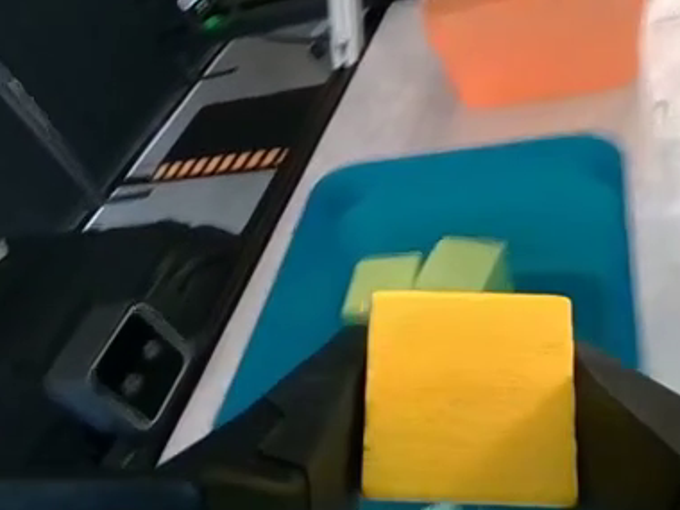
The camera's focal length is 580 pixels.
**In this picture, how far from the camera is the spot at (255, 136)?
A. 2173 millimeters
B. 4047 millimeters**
A.

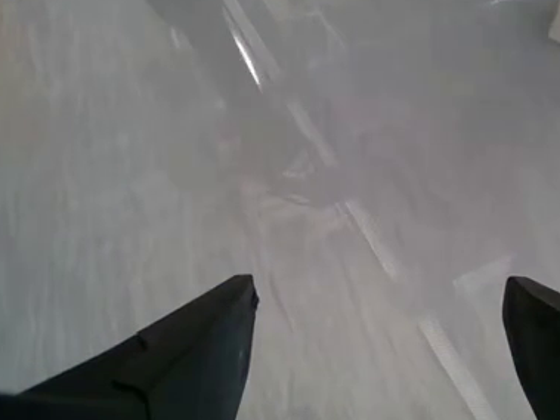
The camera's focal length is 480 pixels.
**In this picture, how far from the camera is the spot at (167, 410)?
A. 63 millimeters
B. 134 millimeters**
A.

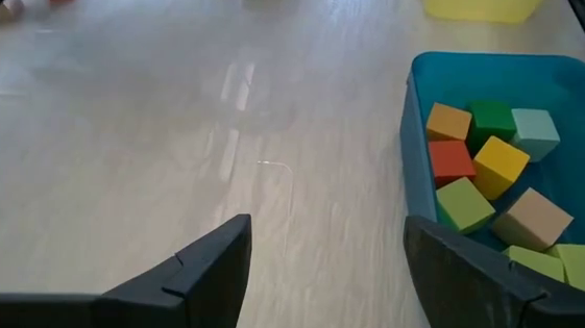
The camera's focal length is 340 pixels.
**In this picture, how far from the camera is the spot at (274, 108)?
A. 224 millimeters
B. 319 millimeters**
B.

